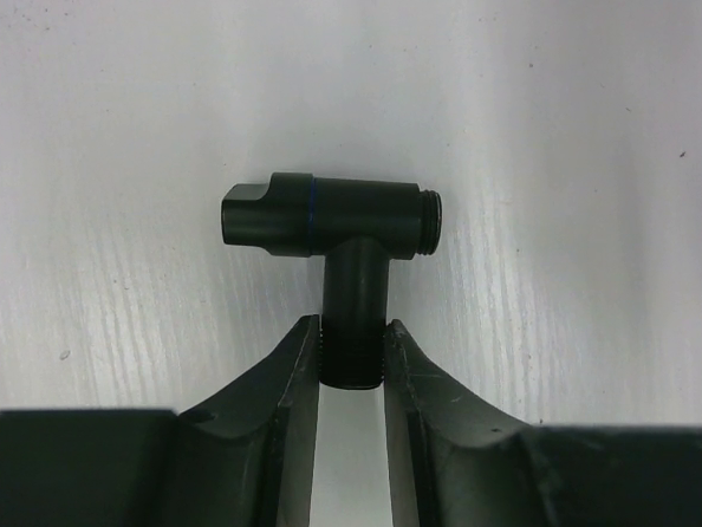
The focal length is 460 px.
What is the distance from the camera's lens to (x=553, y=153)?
15.7 centimetres

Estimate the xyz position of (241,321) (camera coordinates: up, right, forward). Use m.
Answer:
(-0.020, -0.037, 0.155)

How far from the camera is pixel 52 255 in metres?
0.152

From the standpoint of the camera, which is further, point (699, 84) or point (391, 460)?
point (699, 84)

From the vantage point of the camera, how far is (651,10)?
15.6cm

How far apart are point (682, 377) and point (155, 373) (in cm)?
18.3

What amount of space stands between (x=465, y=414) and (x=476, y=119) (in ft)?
0.364

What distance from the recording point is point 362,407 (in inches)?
6.18

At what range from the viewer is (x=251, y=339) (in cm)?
15.5

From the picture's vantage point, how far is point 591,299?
159 millimetres

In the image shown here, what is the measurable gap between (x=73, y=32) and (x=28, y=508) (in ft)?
0.547

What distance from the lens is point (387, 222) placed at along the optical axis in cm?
13.5

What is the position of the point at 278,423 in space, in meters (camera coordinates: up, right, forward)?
(-0.025, -0.011, 0.072)

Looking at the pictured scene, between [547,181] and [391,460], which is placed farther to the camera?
[547,181]

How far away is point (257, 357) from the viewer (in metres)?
0.156

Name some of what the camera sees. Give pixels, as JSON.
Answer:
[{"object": "T-shaped black water faucet", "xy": [331, 219]}]

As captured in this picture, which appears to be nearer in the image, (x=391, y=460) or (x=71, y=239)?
(x=391, y=460)

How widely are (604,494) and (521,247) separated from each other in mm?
135
